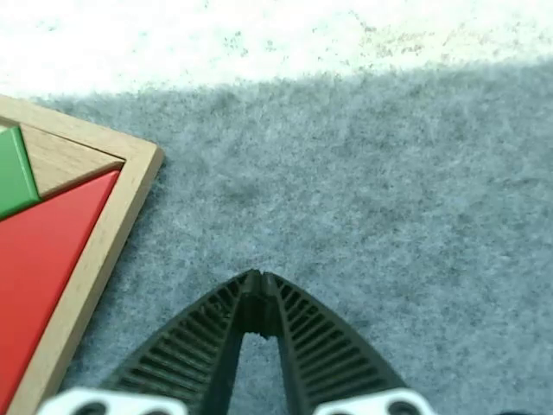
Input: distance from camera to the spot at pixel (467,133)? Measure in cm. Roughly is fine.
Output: 16
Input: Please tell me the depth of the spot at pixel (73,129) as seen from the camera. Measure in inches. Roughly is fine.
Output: 6
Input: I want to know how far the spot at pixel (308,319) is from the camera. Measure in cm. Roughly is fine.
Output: 10
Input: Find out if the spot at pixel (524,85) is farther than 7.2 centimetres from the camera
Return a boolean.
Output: true
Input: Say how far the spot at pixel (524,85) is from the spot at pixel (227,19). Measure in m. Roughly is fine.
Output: 0.13
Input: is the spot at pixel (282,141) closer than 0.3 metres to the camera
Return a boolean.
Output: true
